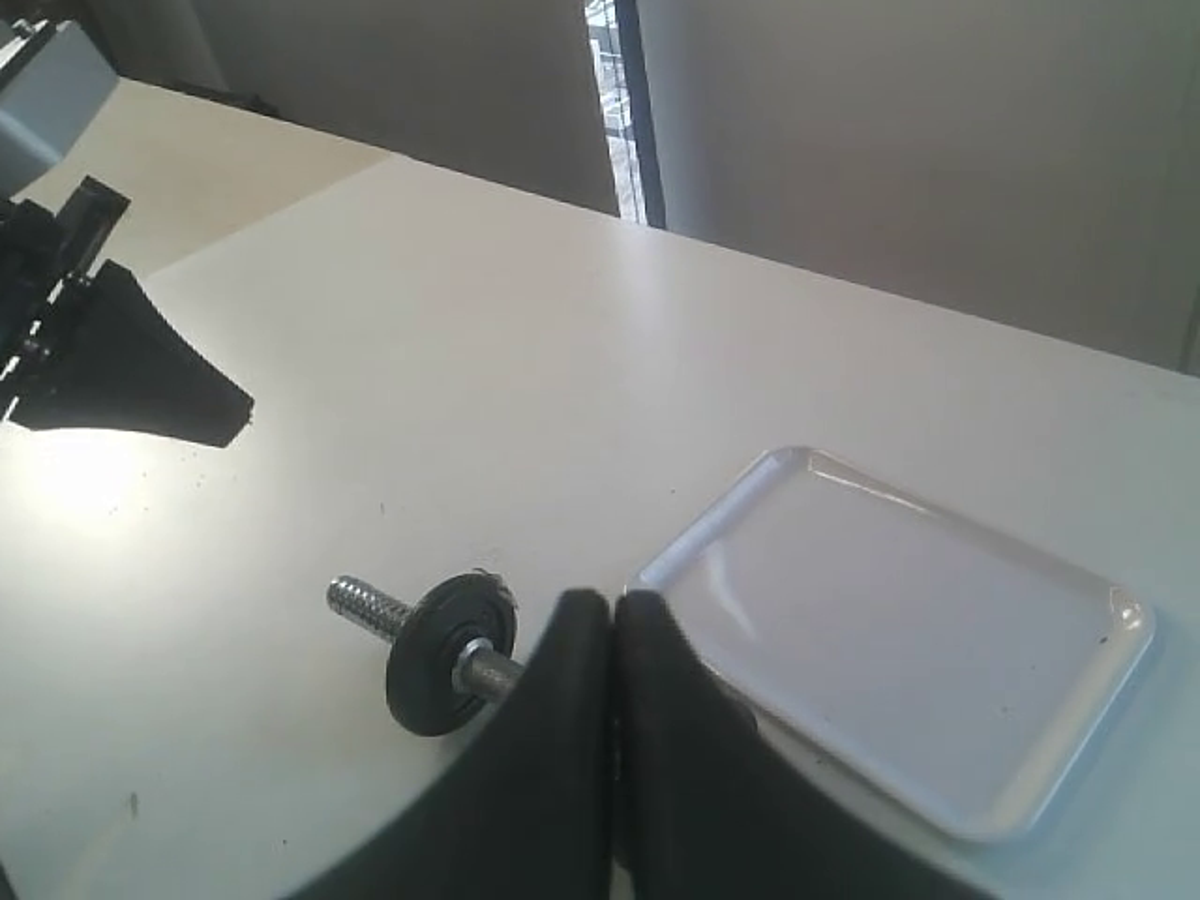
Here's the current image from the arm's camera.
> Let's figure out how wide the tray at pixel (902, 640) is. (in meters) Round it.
Around 0.26 m, I'd say.
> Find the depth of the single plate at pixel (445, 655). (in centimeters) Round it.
51 cm.
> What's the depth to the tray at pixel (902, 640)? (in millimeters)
Close to 541 mm.
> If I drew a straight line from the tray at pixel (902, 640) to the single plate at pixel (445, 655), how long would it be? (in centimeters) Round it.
It comes to 26 cm.
